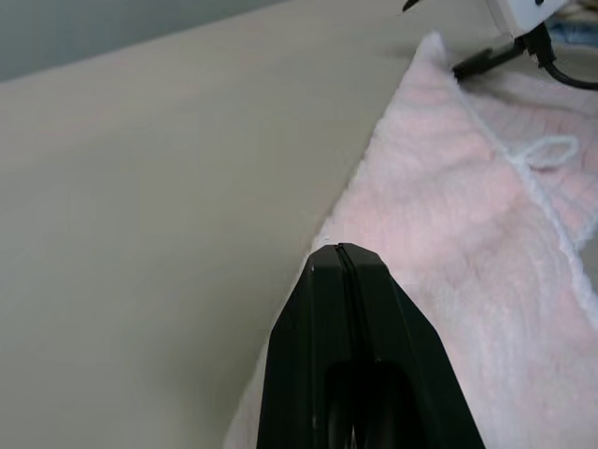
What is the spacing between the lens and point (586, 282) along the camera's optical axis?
0.533 ft

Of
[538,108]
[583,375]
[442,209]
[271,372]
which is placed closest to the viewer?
[271,372]

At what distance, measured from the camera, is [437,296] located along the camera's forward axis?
0.155 metres

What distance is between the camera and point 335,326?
62 millimetres

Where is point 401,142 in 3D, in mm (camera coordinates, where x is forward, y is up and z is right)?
(246, 56, 69)

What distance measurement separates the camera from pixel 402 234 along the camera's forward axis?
0.601ft

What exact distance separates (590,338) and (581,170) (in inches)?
4.84

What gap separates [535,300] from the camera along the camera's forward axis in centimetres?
15.7

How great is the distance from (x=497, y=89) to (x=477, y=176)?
0.445 feet

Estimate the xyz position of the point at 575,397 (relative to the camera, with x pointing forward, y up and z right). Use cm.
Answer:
(13.6, -6.4, 10.4)

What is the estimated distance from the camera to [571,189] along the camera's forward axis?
0.695 feet

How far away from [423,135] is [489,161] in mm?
47

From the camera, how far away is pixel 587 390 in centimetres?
13.7

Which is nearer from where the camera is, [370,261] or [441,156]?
[370,261]

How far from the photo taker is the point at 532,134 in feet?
0.833

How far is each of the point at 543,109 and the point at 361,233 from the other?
0.651 feet

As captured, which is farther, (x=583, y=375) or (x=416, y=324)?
(x=583, y=375)

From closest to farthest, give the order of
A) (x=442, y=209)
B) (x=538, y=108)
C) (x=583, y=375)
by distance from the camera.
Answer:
(x=583, y=375)
(x=442, y=209)
(x=538, y=108)

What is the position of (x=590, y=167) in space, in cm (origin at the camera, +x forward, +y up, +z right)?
(22.4, 3.6, 18.1)

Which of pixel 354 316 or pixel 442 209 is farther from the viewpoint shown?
pixel 442 209

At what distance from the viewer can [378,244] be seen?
0.592 ft

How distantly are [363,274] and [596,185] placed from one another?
0.214 m

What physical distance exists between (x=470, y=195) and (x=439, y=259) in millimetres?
53
